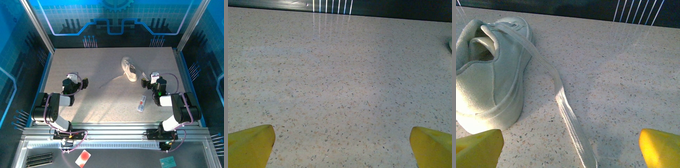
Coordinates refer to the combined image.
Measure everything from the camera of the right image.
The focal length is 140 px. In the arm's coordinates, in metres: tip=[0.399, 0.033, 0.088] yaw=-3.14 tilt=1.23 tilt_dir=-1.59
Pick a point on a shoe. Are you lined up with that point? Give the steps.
Shoe: at (491, 73)
Where the gripper would land, going straight down: (566, 166)
Gap right in the picture ≈ -0.082 m
Gap up in the picture ≈ 0.067 m
Picture right, in the arm's axes = (cos(yaw), sin(yaw)) = (cos(-3.14), sin(-3.14)) = (-1.000, -0.002)
Picture up, in the arm's axes = (-sin(yaw), cos(yaw)) = (0.002, -1.000)
Move = gap right × picture right + gap up × picture up = -0.082 × (-1.000, -0.002) + 0.067 × (0.002, -1.000) = (0.082, -0.067) m
New position = tip + move = (0.399, 0.033) + (0.082, -0.067) = (0.481, -0.034) m
Length of the move = √(0.082² + (-0.067)²) = 0.106 m
Lined up (within 0.02 m)? 0.106 ≥ 0.02, so no
